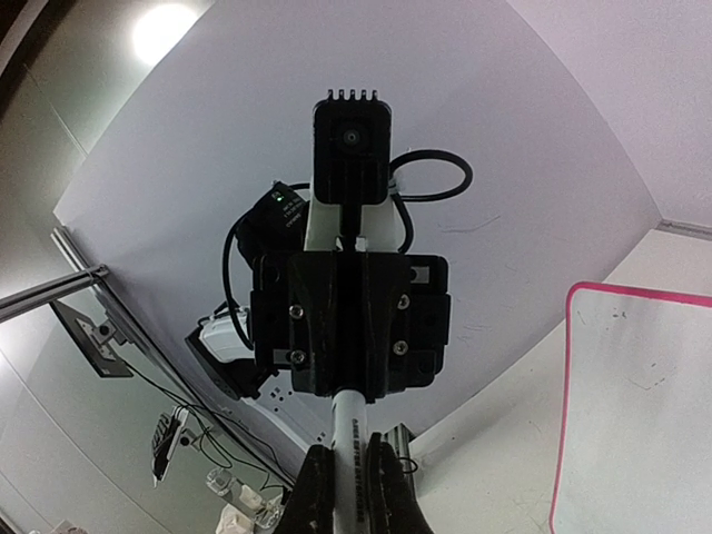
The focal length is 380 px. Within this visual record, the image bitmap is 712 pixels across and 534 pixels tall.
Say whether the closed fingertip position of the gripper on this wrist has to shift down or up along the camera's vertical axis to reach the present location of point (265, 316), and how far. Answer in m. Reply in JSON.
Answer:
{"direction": "up", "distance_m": 0.027}

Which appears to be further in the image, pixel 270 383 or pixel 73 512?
pixel 73 512

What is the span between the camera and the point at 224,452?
828 millimetres

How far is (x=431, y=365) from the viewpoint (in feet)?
0.63

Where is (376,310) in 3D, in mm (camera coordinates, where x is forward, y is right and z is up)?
(142, 11, -15)

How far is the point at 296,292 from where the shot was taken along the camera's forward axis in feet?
0.54

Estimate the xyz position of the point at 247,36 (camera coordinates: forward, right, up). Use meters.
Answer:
(0.647, -0.200, 0.463)

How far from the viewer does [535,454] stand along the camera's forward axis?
0.48 meters

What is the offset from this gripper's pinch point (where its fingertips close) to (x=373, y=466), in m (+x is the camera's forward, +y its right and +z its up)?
(-0.013, 0.004, 0.006)

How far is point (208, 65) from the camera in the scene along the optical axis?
2.171 feet

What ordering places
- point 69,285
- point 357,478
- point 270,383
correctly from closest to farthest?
1. point 357,478
2. point 270,383
3. point 69,285

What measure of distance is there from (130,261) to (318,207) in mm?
720

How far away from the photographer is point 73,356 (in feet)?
3.89

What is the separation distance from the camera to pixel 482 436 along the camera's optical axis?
2.021 feet

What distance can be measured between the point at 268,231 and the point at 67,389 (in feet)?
5.03

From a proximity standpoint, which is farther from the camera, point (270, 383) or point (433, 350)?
point (270, 383)

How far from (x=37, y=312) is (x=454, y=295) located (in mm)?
1499

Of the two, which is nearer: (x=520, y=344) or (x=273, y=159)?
(x=273, y=159)

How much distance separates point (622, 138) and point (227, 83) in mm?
812

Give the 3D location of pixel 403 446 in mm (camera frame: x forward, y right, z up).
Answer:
(748, 117, -375)

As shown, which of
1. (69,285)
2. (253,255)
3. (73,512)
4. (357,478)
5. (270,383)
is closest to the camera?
(357,478)

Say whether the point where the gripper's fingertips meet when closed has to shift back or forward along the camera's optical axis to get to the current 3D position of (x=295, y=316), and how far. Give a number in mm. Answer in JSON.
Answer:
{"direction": "forward", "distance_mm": 80}

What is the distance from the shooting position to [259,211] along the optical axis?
0.26 meters

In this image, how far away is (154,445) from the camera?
0.82 metres

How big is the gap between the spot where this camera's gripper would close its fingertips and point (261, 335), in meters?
0.12

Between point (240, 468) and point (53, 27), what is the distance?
1617 millimetres

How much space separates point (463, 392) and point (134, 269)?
76.3cm
